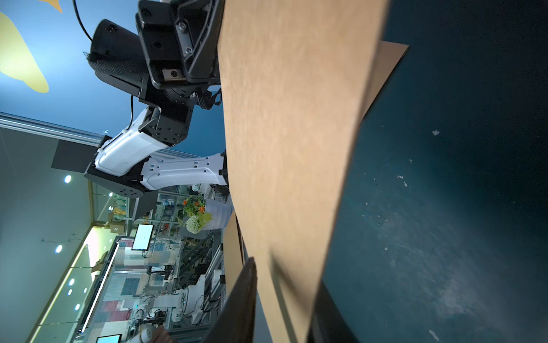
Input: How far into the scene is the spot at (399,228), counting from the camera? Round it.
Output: 23 cm
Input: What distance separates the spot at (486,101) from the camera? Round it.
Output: 18 cm
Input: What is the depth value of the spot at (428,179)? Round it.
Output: 21 cm
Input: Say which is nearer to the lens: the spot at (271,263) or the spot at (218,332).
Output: the spot at (218,332)
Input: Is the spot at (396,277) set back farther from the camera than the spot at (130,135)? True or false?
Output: false
